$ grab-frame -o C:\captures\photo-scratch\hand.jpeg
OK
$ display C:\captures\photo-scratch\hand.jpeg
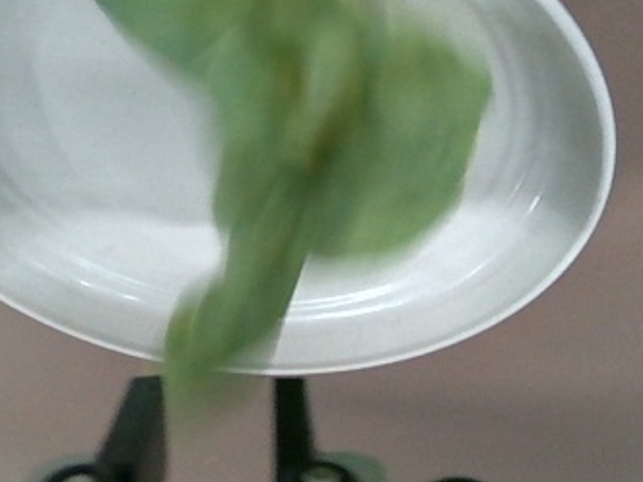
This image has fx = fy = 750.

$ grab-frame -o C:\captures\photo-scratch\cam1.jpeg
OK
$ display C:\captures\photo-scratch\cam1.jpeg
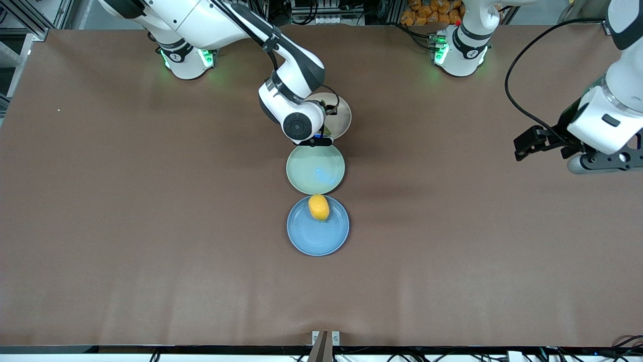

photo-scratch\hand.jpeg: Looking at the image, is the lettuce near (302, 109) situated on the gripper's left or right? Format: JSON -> {"estimate": "right"}
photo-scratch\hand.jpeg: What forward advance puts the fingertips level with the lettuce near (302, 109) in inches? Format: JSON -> {"estimate_in": 0.8}
